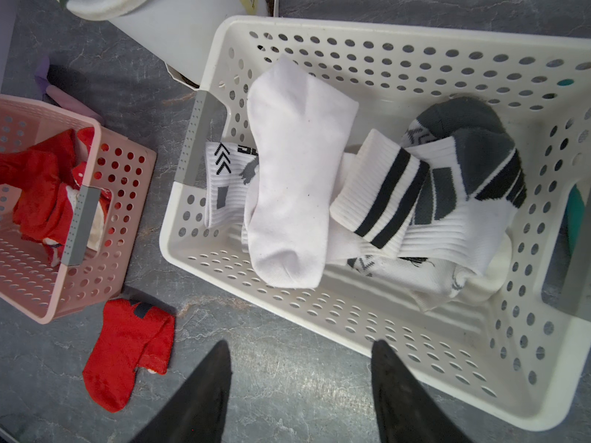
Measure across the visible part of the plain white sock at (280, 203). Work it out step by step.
Actual span ≈ 16.1 cm
Endpoints: (264, 281), (309, 74)
Apparent span = √((309 - 264)² + (281 - 74)²) = 212 px
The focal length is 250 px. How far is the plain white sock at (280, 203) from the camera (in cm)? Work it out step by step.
Distance = focal length · actual span / apparent span = 250 · 16.1 / 212 = 19.0 cm
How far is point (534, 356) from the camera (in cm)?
15.1
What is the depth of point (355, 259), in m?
0.213
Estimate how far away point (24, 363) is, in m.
0.382
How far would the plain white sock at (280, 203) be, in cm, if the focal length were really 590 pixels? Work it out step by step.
Distance = focal length · actual span / apparent span = 590 · 16.1 / 212 = 44.8 cm
